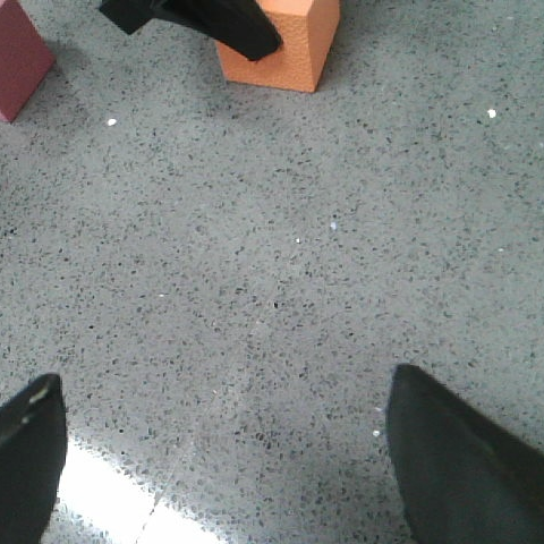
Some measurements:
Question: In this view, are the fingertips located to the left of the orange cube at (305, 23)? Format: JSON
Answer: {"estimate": true}

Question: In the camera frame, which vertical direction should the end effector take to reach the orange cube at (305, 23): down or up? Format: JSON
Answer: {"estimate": "up"}

